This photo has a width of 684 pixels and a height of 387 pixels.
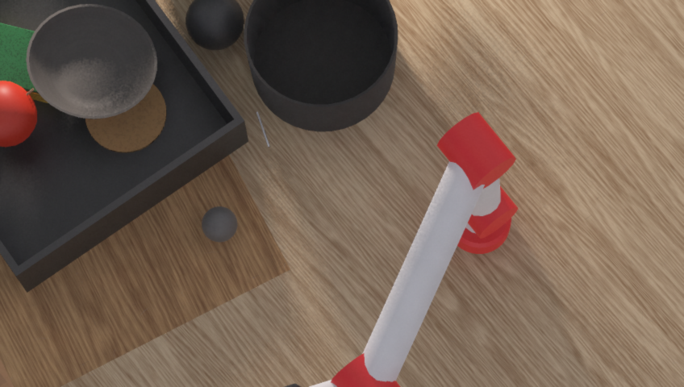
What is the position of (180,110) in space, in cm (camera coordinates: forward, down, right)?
(246.1, -9.4, -18.3)

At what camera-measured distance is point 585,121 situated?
8.048 ft

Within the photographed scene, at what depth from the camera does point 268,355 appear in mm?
2383

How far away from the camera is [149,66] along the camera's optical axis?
243.1 centimetres

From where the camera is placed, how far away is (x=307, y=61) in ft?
8.118

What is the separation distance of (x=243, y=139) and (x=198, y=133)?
5.7 cm

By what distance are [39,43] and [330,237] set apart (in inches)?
15.39

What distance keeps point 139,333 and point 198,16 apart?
360 mm

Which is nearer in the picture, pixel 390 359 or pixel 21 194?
pixel 390 359

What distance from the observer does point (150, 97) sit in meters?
2.462

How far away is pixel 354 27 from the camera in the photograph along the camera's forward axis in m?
2.485

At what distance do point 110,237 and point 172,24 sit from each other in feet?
0.811

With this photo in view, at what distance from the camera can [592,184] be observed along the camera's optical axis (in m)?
2.432

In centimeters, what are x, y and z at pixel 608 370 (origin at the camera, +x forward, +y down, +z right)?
(237.2, 19.4, 29.1)

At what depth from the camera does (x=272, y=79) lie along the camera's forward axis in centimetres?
246.9

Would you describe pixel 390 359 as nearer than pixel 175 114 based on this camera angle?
Yes

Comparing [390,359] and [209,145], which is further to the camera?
[209,145]
